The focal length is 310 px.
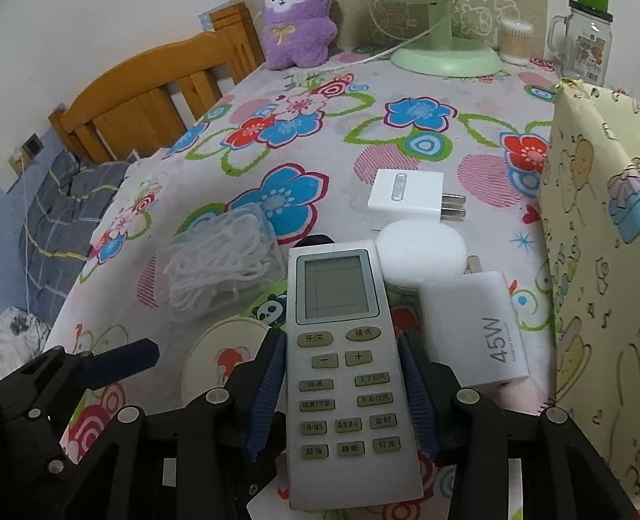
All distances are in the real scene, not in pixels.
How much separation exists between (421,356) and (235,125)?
35.6 cm

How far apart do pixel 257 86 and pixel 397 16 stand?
0.281m

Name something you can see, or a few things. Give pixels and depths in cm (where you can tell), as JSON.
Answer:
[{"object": "white remote control", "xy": [340, 317], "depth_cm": 12.1}, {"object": "white oval case", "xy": [419, 247], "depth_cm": 16.1}, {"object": "yellow cartoon-print fabric bin", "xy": [633, 268]}, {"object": "purple plush", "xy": [297, 14], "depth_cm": 36.9}, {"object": "glass jar mug", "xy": [585, 33]}, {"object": "cotton-swab tub", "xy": [513, 40], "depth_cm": 30.8}]

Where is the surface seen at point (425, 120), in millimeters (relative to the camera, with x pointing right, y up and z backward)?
(101, 138, -266)

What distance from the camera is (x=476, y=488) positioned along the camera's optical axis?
4.2 cm

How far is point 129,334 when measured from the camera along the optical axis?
0.195 metres

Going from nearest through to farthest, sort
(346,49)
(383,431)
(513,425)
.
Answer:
(513,425), (383,431), (346,49)

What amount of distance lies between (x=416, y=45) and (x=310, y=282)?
0.431 metres

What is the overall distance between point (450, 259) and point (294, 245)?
0.103 m

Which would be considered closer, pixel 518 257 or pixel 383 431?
pixel 383 431

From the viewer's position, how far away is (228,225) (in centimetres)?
20.4

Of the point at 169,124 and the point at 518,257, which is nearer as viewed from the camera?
the point at 518,257

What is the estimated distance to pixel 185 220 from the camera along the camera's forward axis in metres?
0.256

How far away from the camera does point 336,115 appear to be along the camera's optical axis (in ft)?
1.001

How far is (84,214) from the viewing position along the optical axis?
2.264ft

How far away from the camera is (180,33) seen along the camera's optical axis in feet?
1.651

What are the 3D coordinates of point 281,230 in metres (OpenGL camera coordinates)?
(-0.028, 0.021, -0.219)

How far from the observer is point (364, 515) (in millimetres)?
103
